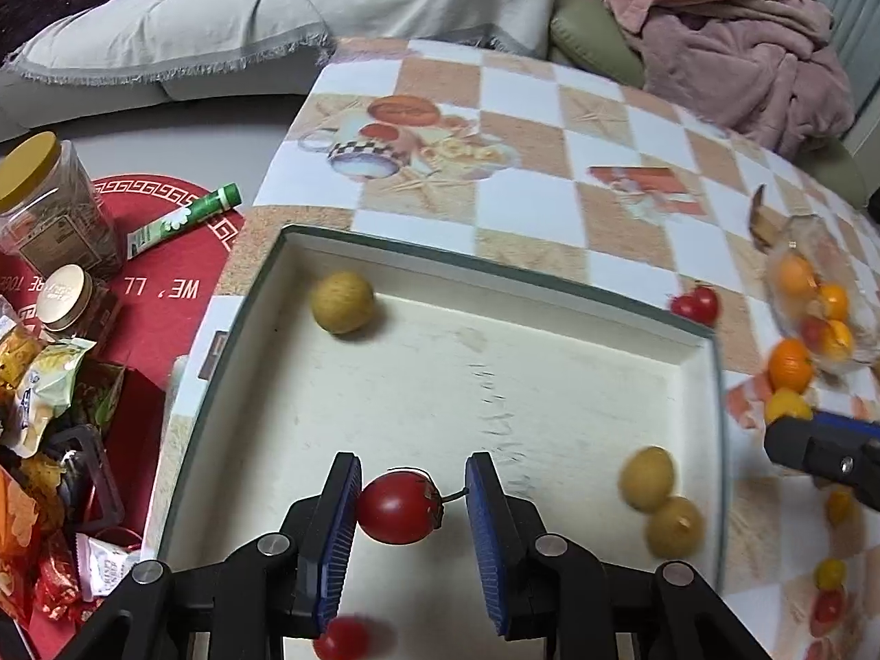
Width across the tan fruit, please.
~0.028 meters

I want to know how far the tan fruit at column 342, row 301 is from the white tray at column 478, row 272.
~0.058 meters

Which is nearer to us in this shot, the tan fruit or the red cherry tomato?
The red cherry tomato

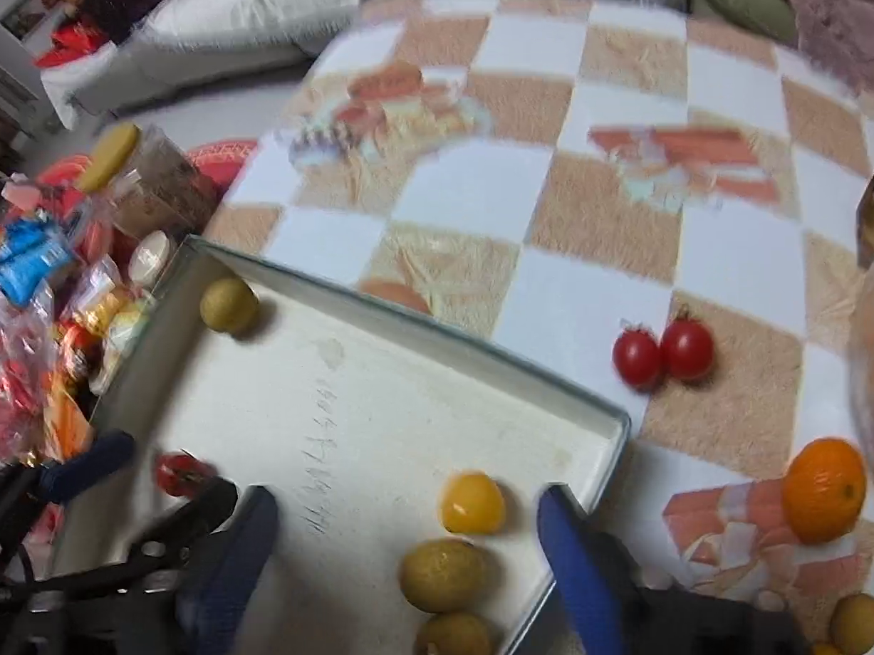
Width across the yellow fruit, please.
~0.021 meters

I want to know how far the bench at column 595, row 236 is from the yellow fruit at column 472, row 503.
~0.120 meters

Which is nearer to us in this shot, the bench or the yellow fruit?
The yellow fruit

